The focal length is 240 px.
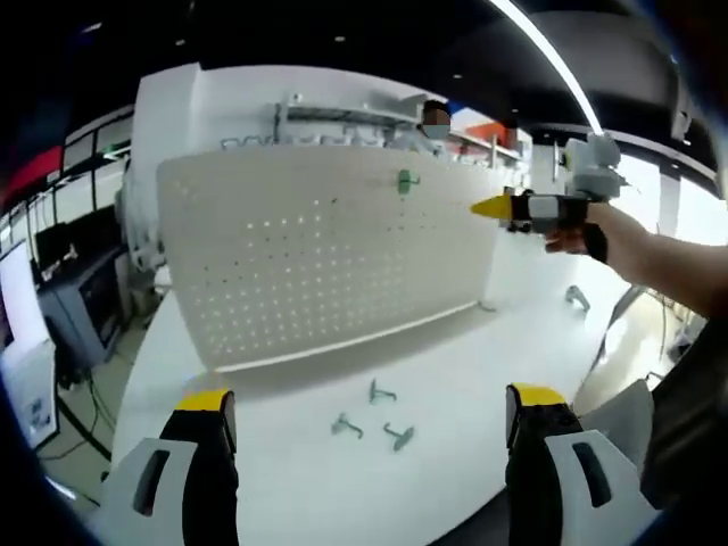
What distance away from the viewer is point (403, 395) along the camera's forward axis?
0.36 metres

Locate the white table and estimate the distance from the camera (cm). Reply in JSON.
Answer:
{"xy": [455, 377], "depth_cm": 39.2}

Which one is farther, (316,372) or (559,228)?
(316,372)

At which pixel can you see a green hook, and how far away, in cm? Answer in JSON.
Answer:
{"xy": [406, 180], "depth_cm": 39.7}

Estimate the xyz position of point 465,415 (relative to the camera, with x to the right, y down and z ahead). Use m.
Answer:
(0.153, 0.214, 0.310)

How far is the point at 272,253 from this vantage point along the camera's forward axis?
344 millimetres

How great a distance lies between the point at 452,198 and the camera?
1.512 feet

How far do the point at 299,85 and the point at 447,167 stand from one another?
2.74 meters

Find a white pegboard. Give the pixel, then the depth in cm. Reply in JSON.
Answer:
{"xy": [319, 250], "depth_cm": 37.9}

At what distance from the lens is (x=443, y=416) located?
0.31 meters

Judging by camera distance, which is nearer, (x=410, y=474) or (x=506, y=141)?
(x=410, y=474)

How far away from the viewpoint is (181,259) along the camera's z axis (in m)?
0.28

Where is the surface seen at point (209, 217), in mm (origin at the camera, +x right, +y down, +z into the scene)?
(-221, -84, 280)

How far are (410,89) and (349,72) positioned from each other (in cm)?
91.8

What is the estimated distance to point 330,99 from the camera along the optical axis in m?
2.28

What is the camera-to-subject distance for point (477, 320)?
566 millimetres

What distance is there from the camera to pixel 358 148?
34.0 cm

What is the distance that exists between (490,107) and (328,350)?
4.53 m

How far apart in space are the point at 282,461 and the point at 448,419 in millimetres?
247
